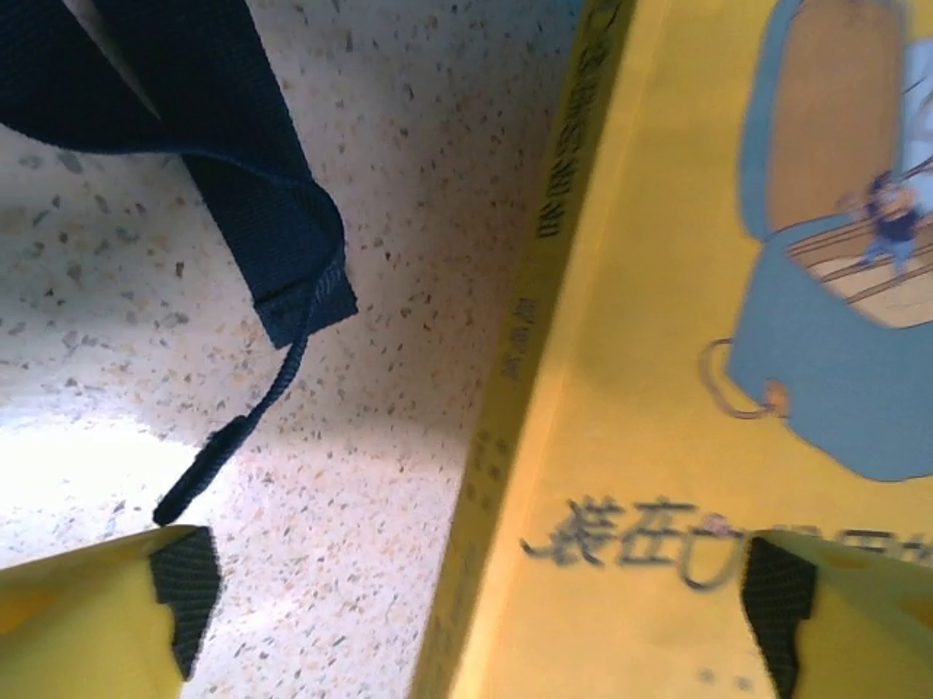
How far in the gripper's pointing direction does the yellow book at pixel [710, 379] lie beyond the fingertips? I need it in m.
0.031 metres
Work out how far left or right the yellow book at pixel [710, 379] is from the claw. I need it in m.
right 0.047 metres
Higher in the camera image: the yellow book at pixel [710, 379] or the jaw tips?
the yellow book at pixel [710, 379]
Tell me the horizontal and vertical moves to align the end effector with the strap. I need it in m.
left 0.056 metres and up 0.074 metres
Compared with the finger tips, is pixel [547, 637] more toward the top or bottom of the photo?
bottom
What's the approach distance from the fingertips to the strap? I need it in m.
0.056 metres
